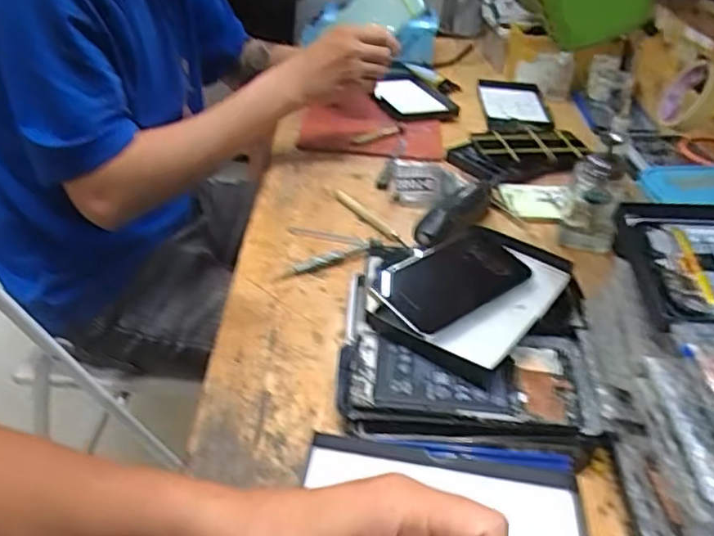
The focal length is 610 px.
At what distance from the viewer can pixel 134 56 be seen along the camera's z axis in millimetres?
699

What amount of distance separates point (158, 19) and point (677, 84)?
2.149 ft

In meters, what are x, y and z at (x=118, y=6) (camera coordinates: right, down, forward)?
(-0.255, -0.279, 0.643)

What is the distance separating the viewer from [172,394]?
821 mm

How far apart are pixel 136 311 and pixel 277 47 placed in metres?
0.47

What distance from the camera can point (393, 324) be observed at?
458mm

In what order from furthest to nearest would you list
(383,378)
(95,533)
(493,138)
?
1. (493,138)
2. (383,378)
3. (95,533)

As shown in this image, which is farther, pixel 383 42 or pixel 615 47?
pixel 615 47

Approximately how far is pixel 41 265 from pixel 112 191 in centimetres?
15.1

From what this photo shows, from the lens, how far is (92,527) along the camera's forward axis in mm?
295

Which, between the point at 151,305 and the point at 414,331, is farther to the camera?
the point at 151,305

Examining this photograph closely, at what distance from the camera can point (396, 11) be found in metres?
0.99

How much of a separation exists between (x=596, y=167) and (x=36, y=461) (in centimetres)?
54.4

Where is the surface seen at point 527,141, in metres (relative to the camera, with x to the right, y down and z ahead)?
(0.221, -0.163, 0.794)

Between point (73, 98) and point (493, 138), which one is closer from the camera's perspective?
point (73, 98)

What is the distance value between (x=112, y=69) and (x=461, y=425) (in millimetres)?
512

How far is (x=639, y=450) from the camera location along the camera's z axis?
404mm

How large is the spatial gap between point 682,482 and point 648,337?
4.06 inches

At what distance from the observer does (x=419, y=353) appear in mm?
453

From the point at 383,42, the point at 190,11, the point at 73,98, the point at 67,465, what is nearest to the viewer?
the point at 67,465

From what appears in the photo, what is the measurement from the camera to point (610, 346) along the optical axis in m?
0.45

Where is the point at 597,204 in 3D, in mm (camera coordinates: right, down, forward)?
(244, -64, 624)

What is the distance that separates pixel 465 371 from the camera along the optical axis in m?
0.44
